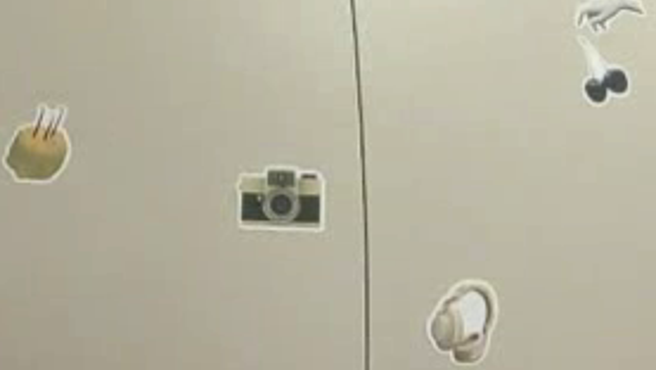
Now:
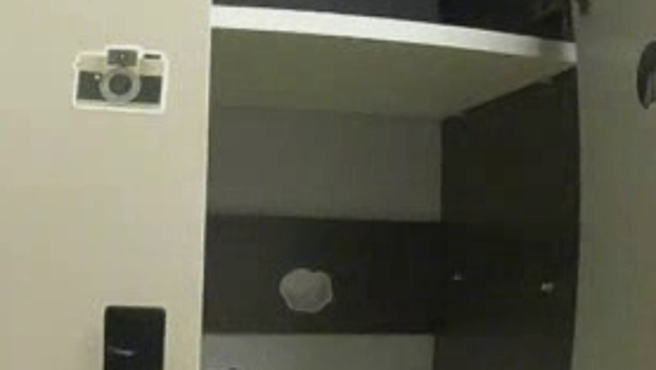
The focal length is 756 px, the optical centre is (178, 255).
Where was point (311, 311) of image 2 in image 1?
out of view
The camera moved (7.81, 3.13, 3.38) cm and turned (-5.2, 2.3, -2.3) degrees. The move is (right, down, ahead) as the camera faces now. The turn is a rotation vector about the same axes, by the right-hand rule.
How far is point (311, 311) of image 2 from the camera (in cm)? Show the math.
In image 1: out of view, so can't triangulate
Depth by eye ≈ 71.6 cm
